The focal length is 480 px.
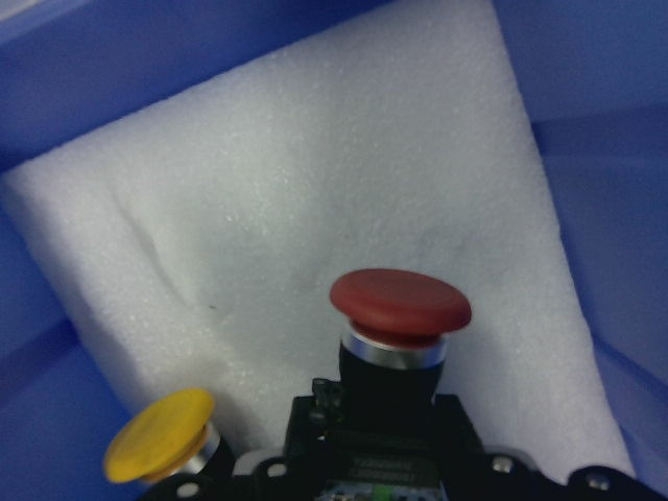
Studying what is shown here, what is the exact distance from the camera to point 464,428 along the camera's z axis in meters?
0.132

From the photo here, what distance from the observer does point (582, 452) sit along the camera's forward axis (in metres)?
0.185

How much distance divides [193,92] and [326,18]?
4.7 centimetres

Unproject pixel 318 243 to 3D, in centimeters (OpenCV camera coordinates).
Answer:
(-0.6, -0.3, 16.5)

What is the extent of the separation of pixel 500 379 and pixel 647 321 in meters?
0.057

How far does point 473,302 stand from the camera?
0.561 ft

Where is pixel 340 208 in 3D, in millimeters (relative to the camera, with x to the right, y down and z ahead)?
(1, -15, 163)

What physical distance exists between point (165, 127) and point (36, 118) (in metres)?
0.036

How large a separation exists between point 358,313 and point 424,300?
19 mm

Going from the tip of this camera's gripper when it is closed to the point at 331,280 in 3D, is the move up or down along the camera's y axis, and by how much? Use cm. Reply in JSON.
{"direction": "up", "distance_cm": 4.8}

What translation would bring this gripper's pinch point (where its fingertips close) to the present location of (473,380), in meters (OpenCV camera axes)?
(0.038, -0.010, 0.017)

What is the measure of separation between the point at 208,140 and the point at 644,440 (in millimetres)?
179

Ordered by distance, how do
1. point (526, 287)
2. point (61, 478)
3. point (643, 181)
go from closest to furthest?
point (643, 181), point (61, 478), point (526, 287)

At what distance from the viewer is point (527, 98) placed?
15.3 cm

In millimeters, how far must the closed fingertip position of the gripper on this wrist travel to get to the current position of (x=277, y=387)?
39

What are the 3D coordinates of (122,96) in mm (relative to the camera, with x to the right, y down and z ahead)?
(-65, -47, 147)

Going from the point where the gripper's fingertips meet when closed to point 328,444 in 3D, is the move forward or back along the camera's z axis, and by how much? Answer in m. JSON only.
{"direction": "back", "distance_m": 0.028}

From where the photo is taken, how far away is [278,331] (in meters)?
0.172

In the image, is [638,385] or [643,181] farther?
[638,385]

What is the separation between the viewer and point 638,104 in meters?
0.107

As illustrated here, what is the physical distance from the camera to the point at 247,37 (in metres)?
0.142

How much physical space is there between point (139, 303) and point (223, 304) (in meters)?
0.029

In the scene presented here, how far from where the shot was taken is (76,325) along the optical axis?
0.559ft

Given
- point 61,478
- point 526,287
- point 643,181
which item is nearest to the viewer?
point 643,181

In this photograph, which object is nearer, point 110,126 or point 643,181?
point 643,181

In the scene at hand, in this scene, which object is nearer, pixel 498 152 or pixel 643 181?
pixel 643 181

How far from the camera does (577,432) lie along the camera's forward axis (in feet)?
0.601
